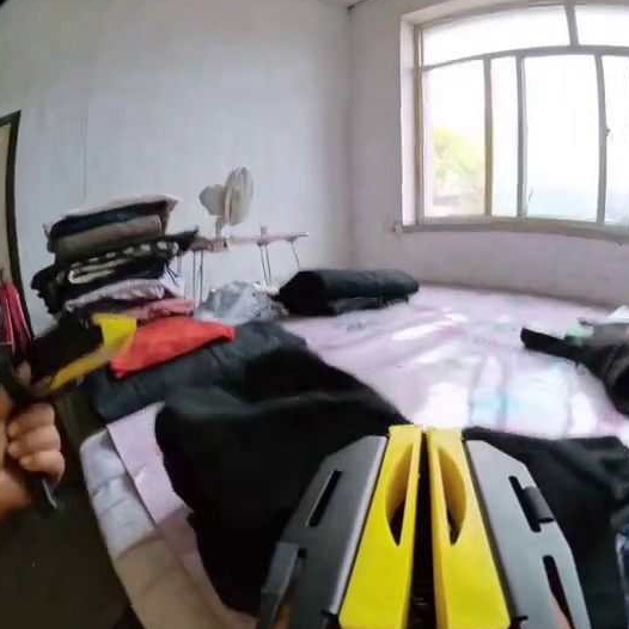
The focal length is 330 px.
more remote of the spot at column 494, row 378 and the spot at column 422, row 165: The spot at column 422, row 165
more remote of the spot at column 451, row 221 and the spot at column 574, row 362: The spot at column 451, row 221
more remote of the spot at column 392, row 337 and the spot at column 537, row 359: The spot at column 392, row 337
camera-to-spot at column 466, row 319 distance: 116 centimeters
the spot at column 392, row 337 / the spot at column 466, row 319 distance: 37 centimeters
